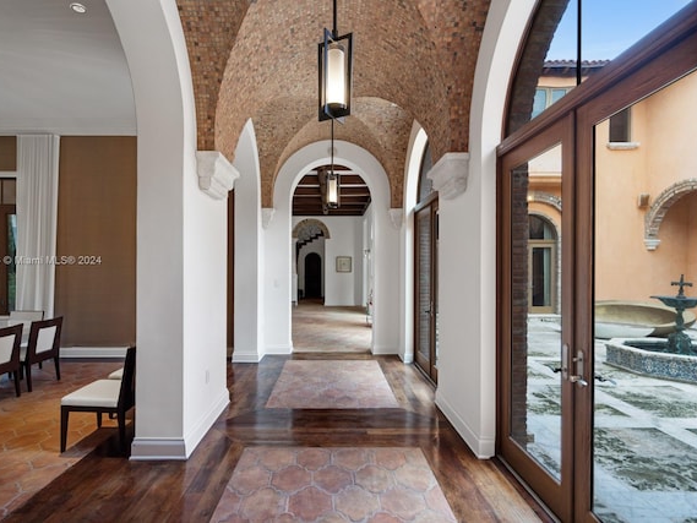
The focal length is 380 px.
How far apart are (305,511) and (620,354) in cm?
195

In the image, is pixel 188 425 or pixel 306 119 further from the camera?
pixel 306 119

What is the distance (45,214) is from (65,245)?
0.56m

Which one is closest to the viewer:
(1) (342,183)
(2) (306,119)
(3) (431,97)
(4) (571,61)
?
(4) (571,61)

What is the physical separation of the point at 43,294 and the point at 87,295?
0.62 metres

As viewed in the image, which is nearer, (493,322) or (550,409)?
(550,409)

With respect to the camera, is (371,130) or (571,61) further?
(371,130)

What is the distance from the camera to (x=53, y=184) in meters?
6.04

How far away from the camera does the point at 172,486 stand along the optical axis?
2.53 meters

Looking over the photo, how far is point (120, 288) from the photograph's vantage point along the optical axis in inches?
244

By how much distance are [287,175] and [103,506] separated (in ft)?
18.2

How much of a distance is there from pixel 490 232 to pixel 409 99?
195cm

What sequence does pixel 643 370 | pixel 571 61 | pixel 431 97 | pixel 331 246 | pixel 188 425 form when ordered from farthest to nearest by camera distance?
pixel 331 246 > pixel 431 97 > pixel 188 425 > pixel 571 61 > pixel 643 370

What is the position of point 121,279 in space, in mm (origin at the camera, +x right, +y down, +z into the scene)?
(-3781, 305, 6206)

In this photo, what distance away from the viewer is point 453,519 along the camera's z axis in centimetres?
224

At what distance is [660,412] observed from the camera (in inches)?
65.7

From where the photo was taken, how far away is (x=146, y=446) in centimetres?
289

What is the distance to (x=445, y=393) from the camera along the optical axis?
12.7 ft

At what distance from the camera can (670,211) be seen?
1.63 metres

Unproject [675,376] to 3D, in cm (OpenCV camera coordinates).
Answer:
(134, 47, 160)

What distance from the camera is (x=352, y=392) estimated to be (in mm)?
4582

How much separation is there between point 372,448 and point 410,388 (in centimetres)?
172

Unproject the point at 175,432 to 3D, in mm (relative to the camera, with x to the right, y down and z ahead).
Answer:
(-1352, 1338, 2923)
